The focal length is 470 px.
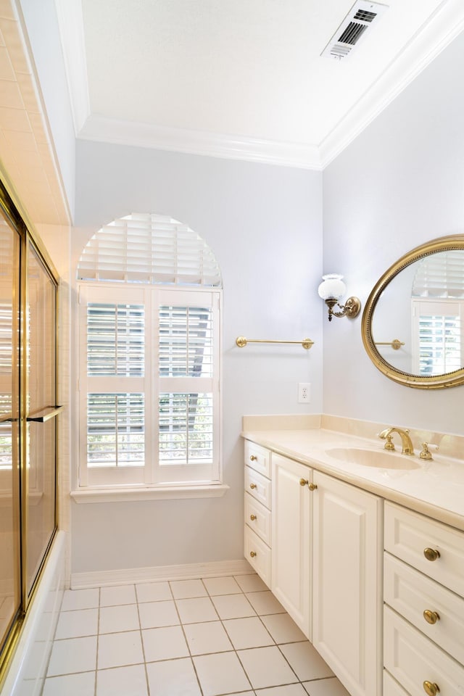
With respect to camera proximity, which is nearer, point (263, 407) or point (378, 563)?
point (378, 563)

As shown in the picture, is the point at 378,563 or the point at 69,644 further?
the point at 69,644

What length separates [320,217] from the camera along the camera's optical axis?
3.05 m

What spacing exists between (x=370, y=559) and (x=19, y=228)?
4.82 ft

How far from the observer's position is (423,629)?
123 centimetres

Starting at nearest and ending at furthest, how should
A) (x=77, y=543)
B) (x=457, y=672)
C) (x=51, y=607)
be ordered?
1. (x=457, y=672)
2. (x=51, y=607)
3. (x=77, y=543)

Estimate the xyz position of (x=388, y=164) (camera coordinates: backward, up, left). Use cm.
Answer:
(-233, 90, -77)

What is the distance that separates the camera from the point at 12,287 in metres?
1.31

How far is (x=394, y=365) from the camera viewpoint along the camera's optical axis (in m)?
2.22

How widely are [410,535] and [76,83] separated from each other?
231 cm

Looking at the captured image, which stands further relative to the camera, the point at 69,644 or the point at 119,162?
the point at 119,162

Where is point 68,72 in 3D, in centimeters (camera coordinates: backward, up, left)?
(-207, 120, 71)

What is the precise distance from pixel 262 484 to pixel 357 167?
181 cm

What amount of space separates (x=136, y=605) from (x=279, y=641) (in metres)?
0.78

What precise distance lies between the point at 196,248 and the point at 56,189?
944 millimetres

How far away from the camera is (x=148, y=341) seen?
8.90 feet

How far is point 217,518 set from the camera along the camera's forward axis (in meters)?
2.82

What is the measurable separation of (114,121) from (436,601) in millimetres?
2665

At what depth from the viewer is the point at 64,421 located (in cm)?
257

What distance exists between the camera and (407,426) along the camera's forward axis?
84.0 inches

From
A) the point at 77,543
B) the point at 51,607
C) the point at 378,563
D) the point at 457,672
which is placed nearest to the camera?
the point at 457,672

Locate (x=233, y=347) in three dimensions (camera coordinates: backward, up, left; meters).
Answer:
(-2.86, 0.00, -0.01)

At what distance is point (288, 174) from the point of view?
9.87ft
